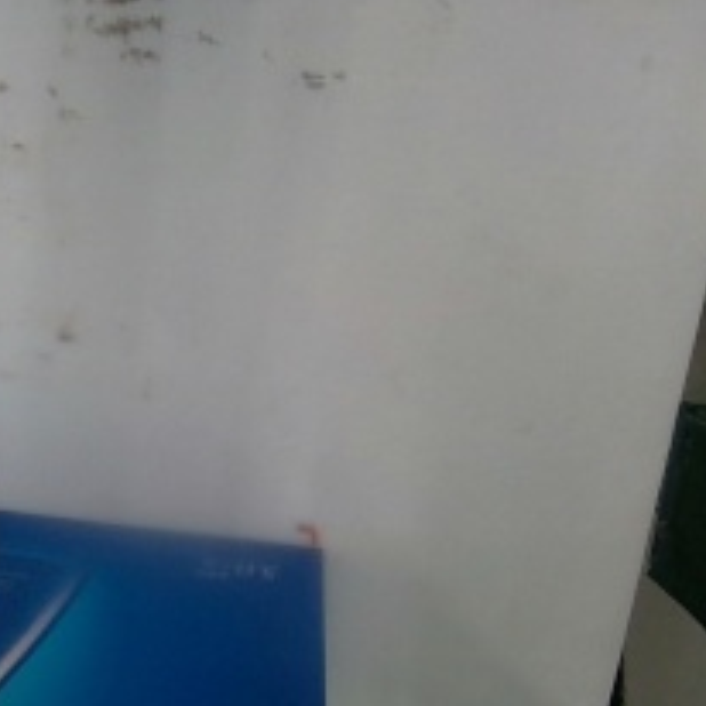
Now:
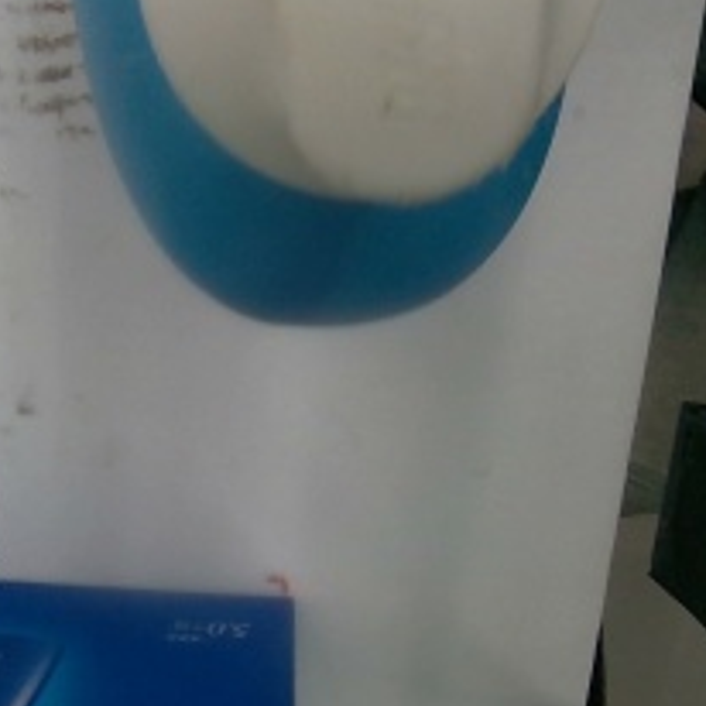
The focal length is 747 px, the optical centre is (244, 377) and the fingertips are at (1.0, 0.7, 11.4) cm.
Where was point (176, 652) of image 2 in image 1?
[202, 594]
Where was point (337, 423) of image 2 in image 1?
[380, 370]
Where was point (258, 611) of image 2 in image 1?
[287, 559]
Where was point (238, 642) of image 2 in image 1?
[266, 588]
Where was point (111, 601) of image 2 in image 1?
[138, 539]
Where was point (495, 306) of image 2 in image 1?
[549, 260]
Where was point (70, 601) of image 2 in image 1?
[96, 535]
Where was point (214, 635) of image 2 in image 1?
[242, 576]
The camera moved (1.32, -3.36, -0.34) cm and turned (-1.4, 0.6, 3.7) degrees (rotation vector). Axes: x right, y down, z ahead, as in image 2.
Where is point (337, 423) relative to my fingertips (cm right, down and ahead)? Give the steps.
Same point in image 1: (380, 370)
Lens distortion: small
Corrected for the turn = (380, 370) rotated by (1.4, -0.6, -3.7) degrees = (371, 343)
Disparity in y = 343 - 423 = -80 px
Pixels from centre = 343 - 377 = -34 px
Depth = (focal length * move down - pixels from centre * move ahead) / disparity = (747 * (-3.36) - (-34) * (-0.34)) / (-80) = (-2509.92 - 11.56) / (-80) = -2521.48 / (-80) = 31.5 cm
Right of the camera = (x - centre x) * depth / focal length = (337 - 244) * 31.5 / 747 = 3.9 cm
Down from the camera = (y - centre y) * depth / focal length = (423 - 377) * 31.5 / 747 = 1.9 cm
From the fingertips = (right, down, depth) - fingertips = (3.9, 1.9, 31.5) - (1.0, 0.7, 11.4) = (2.9, 1.2, 20.1) cm
Between the fingers? no
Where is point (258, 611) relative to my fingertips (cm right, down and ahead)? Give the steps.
Same point in image 1: (287, 559)
Lens distortion: small
Corrected for the turn = (287, 559) rotated by (1.4, -0.6, -3.7) degrees = (290, 537)
Disparity in y = 537 - 611 = -74 px
Pixels from centre = 537 - 377 = 160 px
Depth = (focal length * move down - pixels from centre * move ahead) / disparity = (747 * (-3.36) - 160 * (-0.34)) / (-74) = (-2509.92 - (-54.4)) / (-74) = -2455.52 / (-74) = 33.2 cm
Right of the camera = (x - centre x) * depth / focal length = (258 - 244) * 33.2 / 747 = 0.6 cm
Down from the camera = (y - centre y) * depth / focal length = (611 - 377) * 33.2 / 747 = 10.4 cm
From the fingertips = (right, down, depth) - fingertips = (0.6, 10.4, 33.2) - (1.0, 0.7, 11.4) = (-0.4, 9.7, 21.8) cm
Between the fingers? no
